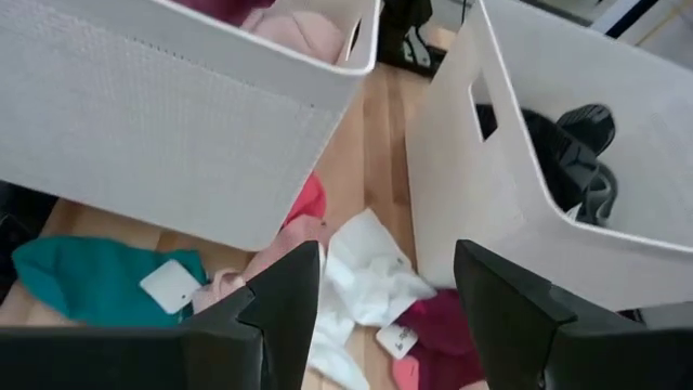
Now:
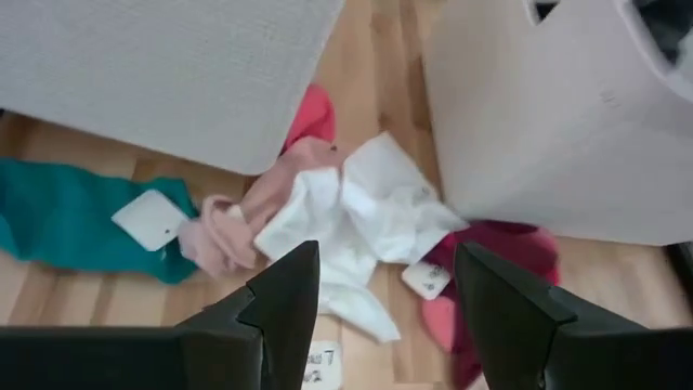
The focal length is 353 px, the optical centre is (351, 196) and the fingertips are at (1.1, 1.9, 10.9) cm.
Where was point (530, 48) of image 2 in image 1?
[478, 160]
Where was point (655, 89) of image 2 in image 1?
[554, 218]
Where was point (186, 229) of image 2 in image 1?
[199, 296]
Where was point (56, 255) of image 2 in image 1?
[97, 315]
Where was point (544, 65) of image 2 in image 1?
[486, 176]
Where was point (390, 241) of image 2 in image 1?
[366, 306]
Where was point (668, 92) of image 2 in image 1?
[562, 222]
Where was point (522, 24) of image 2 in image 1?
[473, 139]
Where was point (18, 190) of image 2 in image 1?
[69, 259]
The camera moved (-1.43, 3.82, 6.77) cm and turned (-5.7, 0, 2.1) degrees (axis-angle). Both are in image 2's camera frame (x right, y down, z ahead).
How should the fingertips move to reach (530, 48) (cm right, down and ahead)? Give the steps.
In image 1: (478, 160)
Lens distortion: small
Without the rotation = (478, 160) rotated by (5.7, 0, -2.1) degrees = (478, 119)
Disparity in y = 119 - 48 = 71 px
Pixels from centre = 119 - 196 = -77 px
Depth = (focal length * move down - pixels from centre * move ahead) / disparity = (353 * 3.82 - (-77) * 6.77) / 71 = (1348.46 - (-521.29)) / 71 = 1869.75 / 71 = 26.3 cm
Right of the camera ~ 13.5 cm
Down from the camera ~ -11.2 cm
Offset = (right, down, depth) - fingertips = (13.5, -11.2, 26.3) - (1.1, 1.9, 10.9) = (12.4, -13.1, 15.4) cm
Between the fingers? no
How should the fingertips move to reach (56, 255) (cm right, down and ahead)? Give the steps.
In image 1: (97, 315)
Lens distortion: small
Without the rotation = (97, 315) rotated by (5.7, 0, -2.1) degrees = (108, 286)
Disparity in x = 108 - 56 = 52 px
Pixels from centre = 108 - 351 = -243 px
Depth = (focal length * move right - pixels from centre * move ahead) / disparity = (353 * (-1.43) - (-243) * 6.77) / 52 = (-504.79 - (-1645.11)) / 52 = 1140.32 / 52 = 21.9 cm
Right of the camera ~ -18.6 cm
Down from the camera ~ 3.7 cm
Offset = (right, down, depth) - fingertips = (-18.6, 3.7, 21.9) - (1.1, 1.9, 10.9) = (-19.7, 1.8, 11.0) cm
Between the fingers? no
